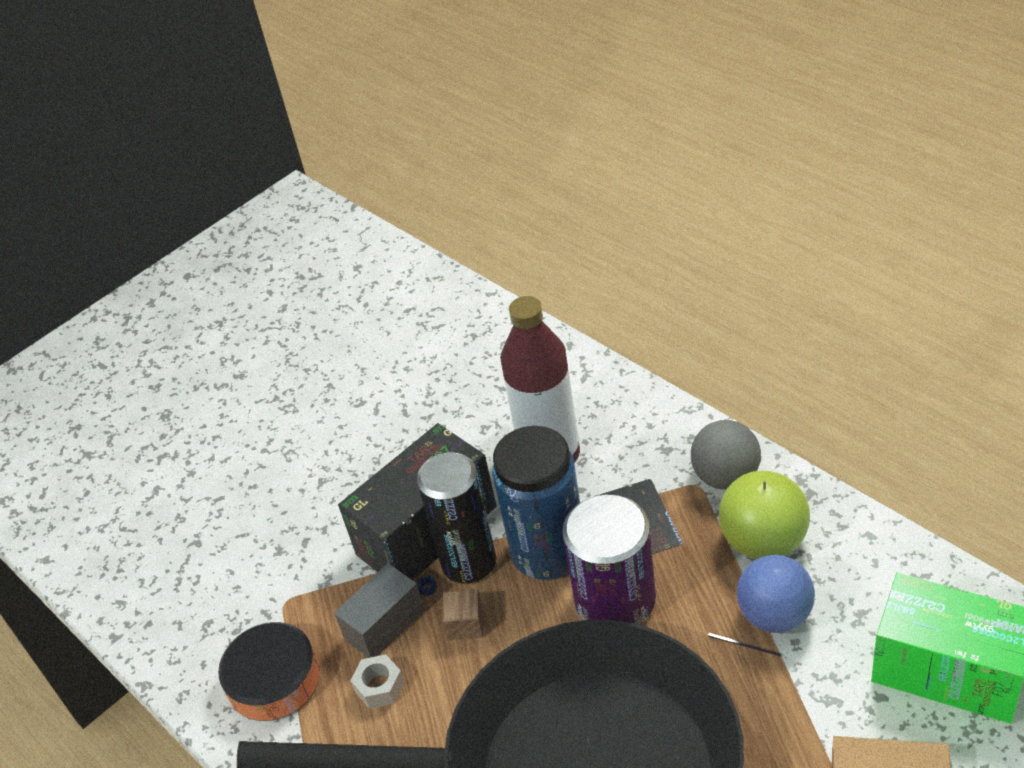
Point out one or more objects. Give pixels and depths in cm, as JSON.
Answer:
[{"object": "box", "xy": [398, 506], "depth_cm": 122.9}, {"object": "bottle", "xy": [538, 374], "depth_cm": 123.6}]

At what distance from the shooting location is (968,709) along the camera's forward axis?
1.10m

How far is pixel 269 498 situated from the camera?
53.69 inches

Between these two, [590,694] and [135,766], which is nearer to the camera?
[590,694]

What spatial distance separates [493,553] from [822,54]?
1.95 meters

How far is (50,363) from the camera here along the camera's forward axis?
1552 millimetres

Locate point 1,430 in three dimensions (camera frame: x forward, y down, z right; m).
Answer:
(1.485, 0.051, -0.564)

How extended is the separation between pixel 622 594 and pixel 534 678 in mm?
106

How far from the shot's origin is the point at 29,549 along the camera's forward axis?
53.50 inches

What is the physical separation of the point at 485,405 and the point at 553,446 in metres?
0.26

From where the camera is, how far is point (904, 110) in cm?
269.5

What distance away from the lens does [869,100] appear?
2734 mm

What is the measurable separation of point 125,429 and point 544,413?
489 millimetres

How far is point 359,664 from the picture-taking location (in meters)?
1.19

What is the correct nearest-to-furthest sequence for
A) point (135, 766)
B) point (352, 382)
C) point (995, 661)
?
point (995, 661) < point (352, 382) < point (135, 766)

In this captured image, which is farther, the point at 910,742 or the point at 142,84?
the point at 142,84

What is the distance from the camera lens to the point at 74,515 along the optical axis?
4.537 feet

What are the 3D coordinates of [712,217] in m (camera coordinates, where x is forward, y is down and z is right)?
(2.545, -0.315, 0.379)
